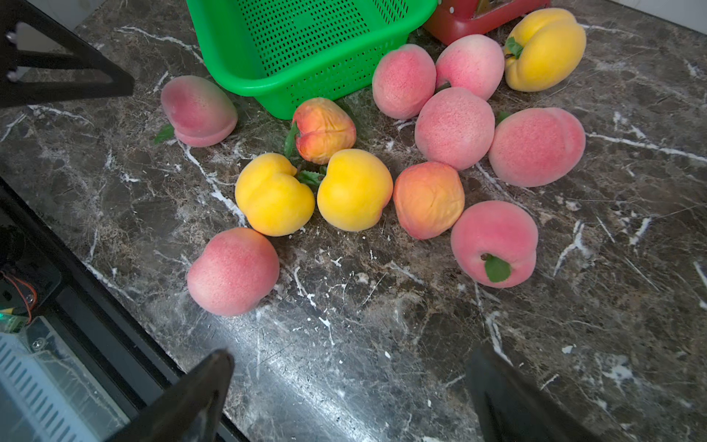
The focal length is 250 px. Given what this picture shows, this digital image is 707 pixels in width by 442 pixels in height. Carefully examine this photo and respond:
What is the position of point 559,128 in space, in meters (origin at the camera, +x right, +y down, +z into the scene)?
(0.196, -0.080, 0.233)

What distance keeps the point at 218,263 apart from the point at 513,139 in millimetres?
306

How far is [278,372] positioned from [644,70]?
583 millimetres

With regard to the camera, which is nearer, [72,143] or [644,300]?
[644,300]

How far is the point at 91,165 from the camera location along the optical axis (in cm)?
35.4

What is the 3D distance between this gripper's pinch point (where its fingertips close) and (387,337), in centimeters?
18.8

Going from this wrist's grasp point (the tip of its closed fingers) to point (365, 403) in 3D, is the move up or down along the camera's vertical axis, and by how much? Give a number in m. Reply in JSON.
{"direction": "down", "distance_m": 0.124}

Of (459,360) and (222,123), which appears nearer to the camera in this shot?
(459,360)

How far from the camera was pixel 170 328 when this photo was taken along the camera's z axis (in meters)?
0.286

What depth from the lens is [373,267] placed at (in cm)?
28.7

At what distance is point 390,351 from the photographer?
0.262m

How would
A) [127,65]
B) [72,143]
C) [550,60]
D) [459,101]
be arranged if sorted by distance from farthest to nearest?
[127,65], [72,143], [550,60], [459,101]

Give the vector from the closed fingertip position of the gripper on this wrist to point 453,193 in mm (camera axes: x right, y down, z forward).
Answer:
(95, -73, 138)

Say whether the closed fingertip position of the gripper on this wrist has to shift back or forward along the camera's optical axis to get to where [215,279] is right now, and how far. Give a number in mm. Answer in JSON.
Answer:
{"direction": "forward", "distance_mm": 126}

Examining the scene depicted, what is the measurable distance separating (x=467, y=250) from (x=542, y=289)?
112 mm

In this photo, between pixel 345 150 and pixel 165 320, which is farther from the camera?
pixel 165 320

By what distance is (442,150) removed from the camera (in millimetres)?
260

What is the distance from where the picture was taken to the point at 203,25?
0.273 metres

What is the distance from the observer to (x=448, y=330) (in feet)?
0.865

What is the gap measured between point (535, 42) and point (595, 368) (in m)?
0.325

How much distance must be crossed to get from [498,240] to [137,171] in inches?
17.90

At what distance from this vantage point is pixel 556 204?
0.291 meters

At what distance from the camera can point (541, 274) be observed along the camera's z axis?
272 mm

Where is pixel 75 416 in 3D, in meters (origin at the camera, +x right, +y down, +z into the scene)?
(-0.295, 0.196, 0.263)

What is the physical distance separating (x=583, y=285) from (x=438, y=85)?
0.264 meters

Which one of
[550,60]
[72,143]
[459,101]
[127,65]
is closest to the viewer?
[459,101]

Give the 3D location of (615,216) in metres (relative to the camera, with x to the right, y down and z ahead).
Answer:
(0.301, -0.003, 0.282)
